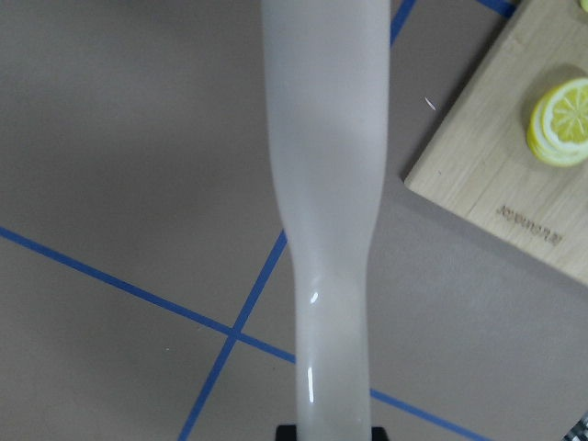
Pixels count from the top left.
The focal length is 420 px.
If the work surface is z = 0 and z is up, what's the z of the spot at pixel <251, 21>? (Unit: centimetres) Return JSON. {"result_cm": 0.0}
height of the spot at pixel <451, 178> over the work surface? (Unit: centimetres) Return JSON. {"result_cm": 1.9}
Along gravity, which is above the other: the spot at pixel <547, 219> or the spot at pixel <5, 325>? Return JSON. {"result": "spot at pixel <547, 219>"}
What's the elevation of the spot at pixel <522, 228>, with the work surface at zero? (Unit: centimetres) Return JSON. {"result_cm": 2.4}
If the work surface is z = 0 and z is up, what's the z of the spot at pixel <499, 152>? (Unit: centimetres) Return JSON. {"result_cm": 2.1}
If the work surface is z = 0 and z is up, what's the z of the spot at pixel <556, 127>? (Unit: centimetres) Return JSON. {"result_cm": 3.6}
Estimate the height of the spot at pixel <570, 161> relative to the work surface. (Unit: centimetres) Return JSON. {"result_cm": 3.4}
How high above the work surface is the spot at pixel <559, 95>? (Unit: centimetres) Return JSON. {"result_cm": 3.3}
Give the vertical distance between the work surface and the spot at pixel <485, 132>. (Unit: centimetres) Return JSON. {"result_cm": 1.8}
